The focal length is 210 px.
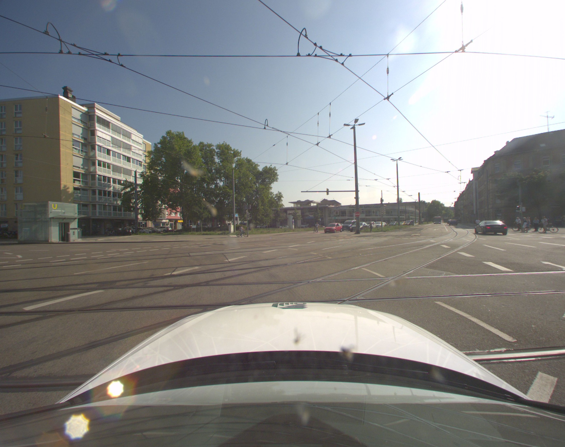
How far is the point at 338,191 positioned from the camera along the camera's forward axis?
27.8 m

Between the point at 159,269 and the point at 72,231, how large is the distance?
2609 centimetres

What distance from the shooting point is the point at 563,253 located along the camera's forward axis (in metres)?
8.59

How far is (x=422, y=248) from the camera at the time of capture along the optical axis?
453 inches

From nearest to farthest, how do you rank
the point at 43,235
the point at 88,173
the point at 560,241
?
the point at 560,241, the point at 43,235, the point at 88,173

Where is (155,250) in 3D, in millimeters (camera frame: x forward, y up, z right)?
(13020, -1724, -8065)

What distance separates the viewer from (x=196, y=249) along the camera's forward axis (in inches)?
523

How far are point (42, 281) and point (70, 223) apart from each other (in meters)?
25.2

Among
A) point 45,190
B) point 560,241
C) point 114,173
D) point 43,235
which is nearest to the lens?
point 560,241

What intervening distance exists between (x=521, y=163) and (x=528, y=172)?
7.42 ft

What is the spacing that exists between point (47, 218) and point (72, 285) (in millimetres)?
25229

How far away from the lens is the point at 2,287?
18.0 feet

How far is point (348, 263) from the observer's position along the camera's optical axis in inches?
300

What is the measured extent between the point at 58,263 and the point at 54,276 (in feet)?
12.5

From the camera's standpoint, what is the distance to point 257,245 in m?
14.6

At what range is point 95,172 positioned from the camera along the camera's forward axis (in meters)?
38.9

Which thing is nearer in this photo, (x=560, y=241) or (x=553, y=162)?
(x=560, y=241)

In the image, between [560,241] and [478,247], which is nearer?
[478,247]

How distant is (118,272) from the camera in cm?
707

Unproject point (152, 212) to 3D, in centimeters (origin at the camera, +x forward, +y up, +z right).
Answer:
(3546, 161, -2250)

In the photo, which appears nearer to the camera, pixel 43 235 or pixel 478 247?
pixel 478 247

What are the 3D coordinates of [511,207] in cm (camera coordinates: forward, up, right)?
(4631, 311, 4933)

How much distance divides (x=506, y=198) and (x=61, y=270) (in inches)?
2728
